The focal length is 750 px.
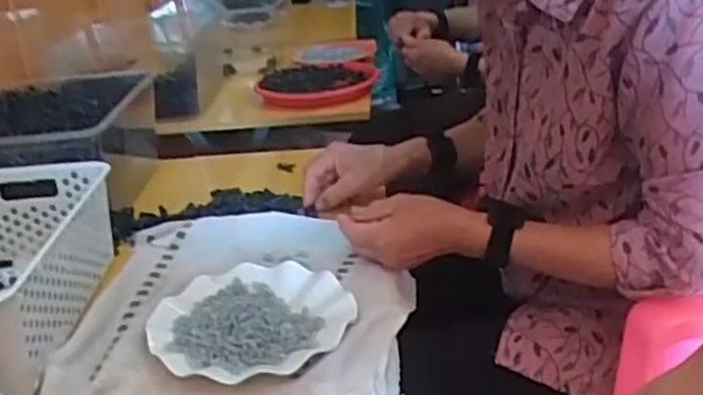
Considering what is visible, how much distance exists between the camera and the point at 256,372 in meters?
0.612

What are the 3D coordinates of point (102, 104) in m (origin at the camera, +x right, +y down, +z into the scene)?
(-0.386, -0.145, 1.158)

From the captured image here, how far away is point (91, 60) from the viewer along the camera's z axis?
1.568m

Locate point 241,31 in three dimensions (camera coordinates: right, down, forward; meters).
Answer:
(-0.285, -0.432, 1.939)

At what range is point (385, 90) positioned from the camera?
8.407 feet

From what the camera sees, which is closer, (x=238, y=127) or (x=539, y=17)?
(x=539, y=17)

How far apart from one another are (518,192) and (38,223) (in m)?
0.546

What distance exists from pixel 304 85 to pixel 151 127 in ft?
0.937

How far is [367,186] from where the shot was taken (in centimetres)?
93.3

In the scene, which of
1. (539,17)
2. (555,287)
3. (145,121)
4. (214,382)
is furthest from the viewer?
(145,121)

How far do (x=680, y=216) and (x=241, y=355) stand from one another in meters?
0.400

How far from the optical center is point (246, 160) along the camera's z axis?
3.787 feet

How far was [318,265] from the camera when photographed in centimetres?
80.4

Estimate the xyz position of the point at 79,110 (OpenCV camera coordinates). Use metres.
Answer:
(-0.396, -0.127, 1.088)

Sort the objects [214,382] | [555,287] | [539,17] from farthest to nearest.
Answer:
[555,287] > [539,17] > [214,382]

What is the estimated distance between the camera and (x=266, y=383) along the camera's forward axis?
60.8cm

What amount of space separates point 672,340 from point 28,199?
697 millimetres

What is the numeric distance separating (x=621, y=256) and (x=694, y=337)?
0.095m

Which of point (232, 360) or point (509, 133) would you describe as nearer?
point (232, 360)

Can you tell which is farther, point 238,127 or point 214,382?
point 238,127

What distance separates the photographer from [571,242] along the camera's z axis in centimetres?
72.0

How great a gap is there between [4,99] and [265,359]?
638 mm

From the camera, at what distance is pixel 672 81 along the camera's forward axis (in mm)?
606
